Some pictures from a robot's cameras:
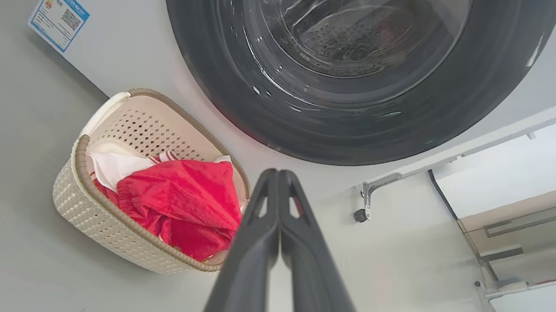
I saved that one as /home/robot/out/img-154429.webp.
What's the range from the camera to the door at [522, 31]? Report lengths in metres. roughly 0.319 meters
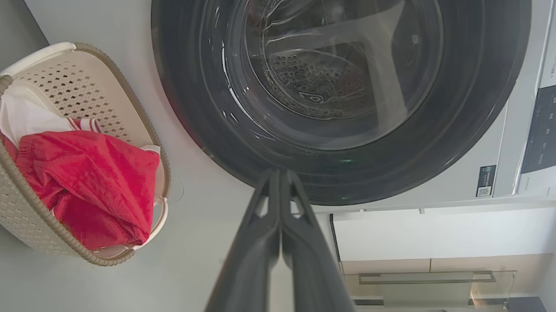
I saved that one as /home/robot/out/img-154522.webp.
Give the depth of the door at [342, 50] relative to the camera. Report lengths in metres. roughly 0.435 meters
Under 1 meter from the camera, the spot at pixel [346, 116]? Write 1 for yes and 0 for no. 1
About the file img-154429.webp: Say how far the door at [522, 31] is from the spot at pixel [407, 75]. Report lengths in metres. roughly 0.134 meters
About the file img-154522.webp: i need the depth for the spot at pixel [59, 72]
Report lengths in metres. roughly 0.373 meters
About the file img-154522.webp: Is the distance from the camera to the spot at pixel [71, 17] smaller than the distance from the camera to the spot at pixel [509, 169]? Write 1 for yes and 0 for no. 1
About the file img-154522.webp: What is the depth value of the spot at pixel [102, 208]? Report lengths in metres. roughly 0.389 meters
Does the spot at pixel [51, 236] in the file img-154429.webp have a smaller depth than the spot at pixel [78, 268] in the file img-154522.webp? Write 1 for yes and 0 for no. 1
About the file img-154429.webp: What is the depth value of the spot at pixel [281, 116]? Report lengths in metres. roughly 0.451 meters
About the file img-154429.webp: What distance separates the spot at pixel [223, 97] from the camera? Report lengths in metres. roughly 0.432 meters
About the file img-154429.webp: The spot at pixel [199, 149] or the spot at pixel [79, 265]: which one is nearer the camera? the spot at pixel [79, 265]
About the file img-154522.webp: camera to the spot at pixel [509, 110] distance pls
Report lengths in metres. roughly 0.396 meters
